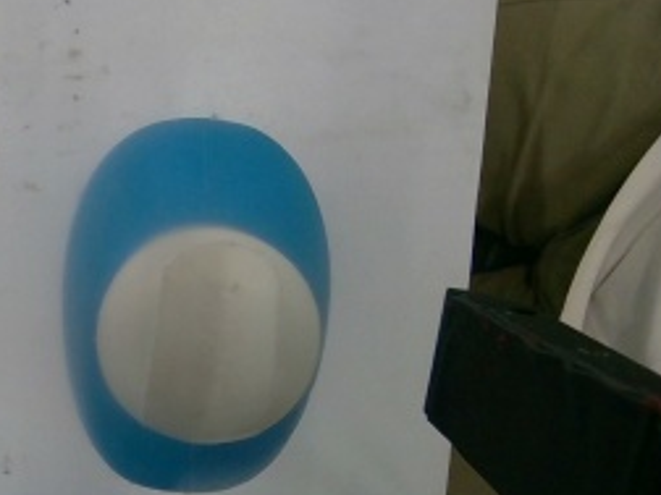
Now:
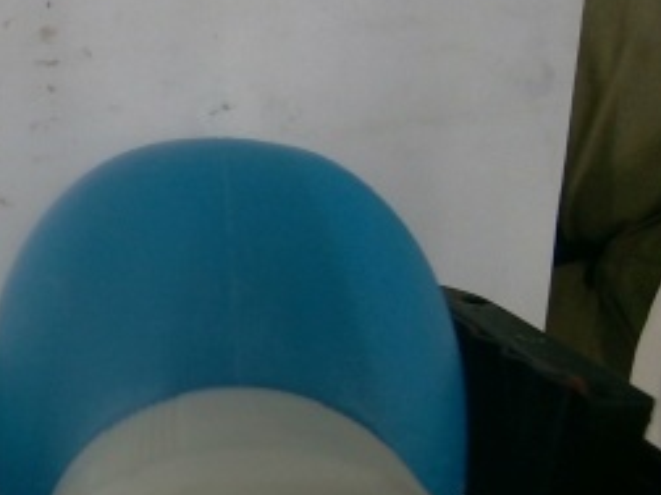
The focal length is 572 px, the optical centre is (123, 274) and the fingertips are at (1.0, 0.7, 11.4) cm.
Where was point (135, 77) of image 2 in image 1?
[143, 90]
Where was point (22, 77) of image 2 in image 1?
[53, 87]
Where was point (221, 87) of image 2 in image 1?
[211, 101]
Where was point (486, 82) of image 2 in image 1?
[419, 103]
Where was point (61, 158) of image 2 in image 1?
[82, 153]
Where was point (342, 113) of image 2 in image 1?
[307, 125]
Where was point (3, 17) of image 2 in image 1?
[40, 39]
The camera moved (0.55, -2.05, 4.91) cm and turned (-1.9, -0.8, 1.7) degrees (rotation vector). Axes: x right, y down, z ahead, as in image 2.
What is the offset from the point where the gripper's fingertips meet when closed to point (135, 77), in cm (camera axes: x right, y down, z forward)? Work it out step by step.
Same point in image 1: (143, 90)
Lens distortion: small
Corrected for the turn = (143, 90) rotated by (1.9, 0.8, -1.7) degrees = (145, 68)
Disparity in x = 145 − 135 = 10 px
Pixels from centre = 145 − 123 = 22 px
Depth = (focal length × move right − pixels from centre × move ahead) ÷ disparity = (572 × 0.55 − 22 × 4.91) ÷ 10 = (314.6 − 108.02) ÷ 10 = 206.58 ÷ 10 = 20.7 cm
Right of the camera = (x − centre x) × depth ÷ focal length = (135 − 123) × 20.7 ÷ 572 = 0.4 cm
Down from the camera = (y − centre y) × depth ÷ focal length = (77 − 274) × 20.7 ÷ 572 = -7.1 cm
Offset = (right, down, depth) − fingertips = (0.4, -7.1, 20.7) − (1.0, 0.7, 11.4) = (-0.6, -7.8, 9.3) cm
Would closing now pinch that exact spot? no
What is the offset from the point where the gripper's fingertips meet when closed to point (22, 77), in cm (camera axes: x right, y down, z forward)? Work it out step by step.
Same point in image 1: (53, 87)
Lens distortion: small
Corrected for the turn = (53, 87) rotated by (1.9, 0.8, -1.7) degrees = (54, 68)
Disparity in x = 54 − 22 = 32 px
Pixels from centre = 54 − 123 = -69 px
Depth = (focal length × move right − pixels from centre × move ahead) ÷ disparity = (572 × 0.55 − (-69) × 4.91) ÷ 32 = (314.6 − (-338.79)) ÷ 32 = 653.39 ÷ 32 = 20.4 cm
Right of the camera = (x − centre x) × depth ÷ focal length = (22 − 123) × 20.4 ÷ 572 = -3.6 cm
Down from the camera = (y − centre y) × depth ÷ focal length = (77 − 274) × 20.4 ÷ 572 = -7.0 cm
Offset = (right, down, depth) − fingertips = (-3.6, -7.0, 20.4) − (1.0, 0.7, 11.4) = (-4.6, -7.7, 9.0) cm
Would closing now pinch that exact spot? no
